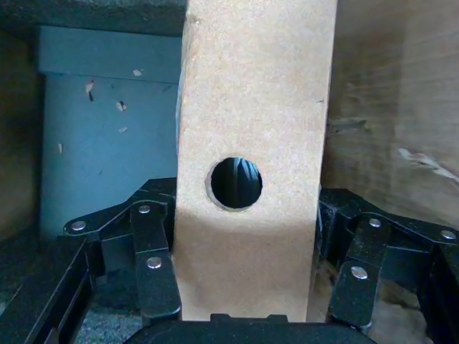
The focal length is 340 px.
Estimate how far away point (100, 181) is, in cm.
33.5
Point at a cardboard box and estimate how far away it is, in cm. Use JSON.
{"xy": [253, 147], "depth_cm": 11.6}
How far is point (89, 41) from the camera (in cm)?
29.4
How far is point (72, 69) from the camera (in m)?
0.299
